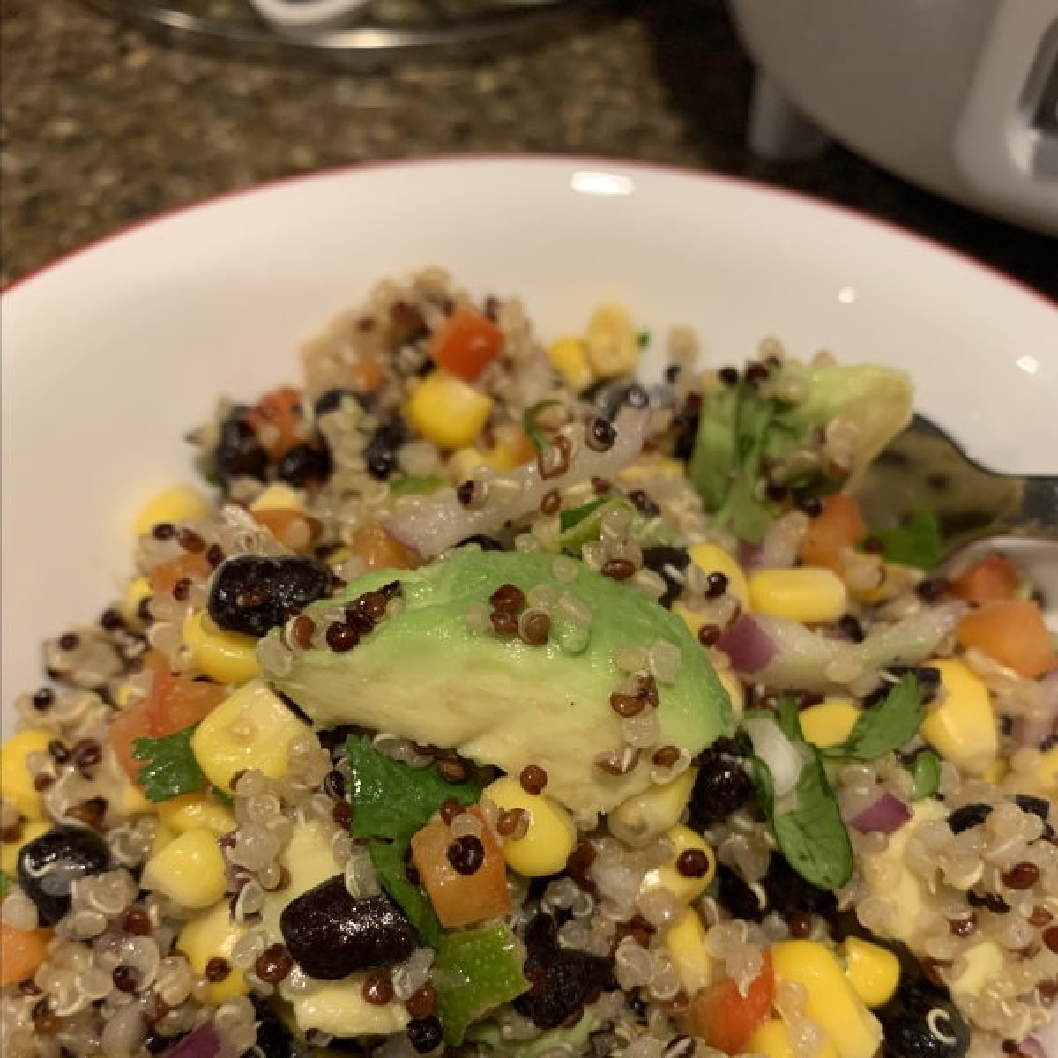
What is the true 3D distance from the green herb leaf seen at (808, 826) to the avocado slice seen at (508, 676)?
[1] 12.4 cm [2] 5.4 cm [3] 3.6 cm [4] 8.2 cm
[3] 3.6 cm
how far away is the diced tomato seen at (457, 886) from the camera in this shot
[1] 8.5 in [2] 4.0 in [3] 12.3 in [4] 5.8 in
[4] 5.8 in
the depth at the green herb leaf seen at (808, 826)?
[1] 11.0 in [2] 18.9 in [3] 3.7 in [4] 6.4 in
[4] 6.4 in
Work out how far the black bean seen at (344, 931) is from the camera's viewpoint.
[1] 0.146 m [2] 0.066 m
[1] 0.146 m
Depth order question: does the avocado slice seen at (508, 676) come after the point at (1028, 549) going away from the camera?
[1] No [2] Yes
[1] No
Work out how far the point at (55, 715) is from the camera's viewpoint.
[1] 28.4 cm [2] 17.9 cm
[2] 17.9 cm
